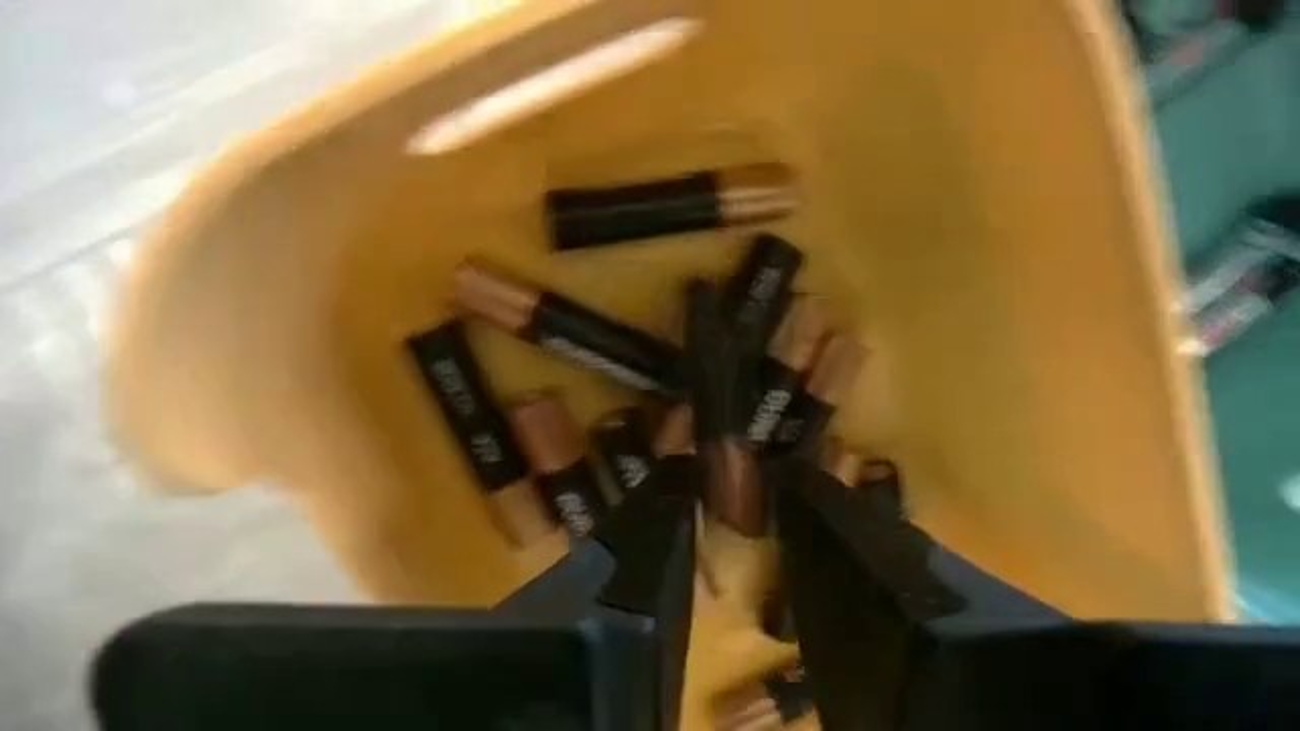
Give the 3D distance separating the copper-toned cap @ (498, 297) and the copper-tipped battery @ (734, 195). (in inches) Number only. 1.7
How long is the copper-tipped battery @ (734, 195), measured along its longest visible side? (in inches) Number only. 1.7
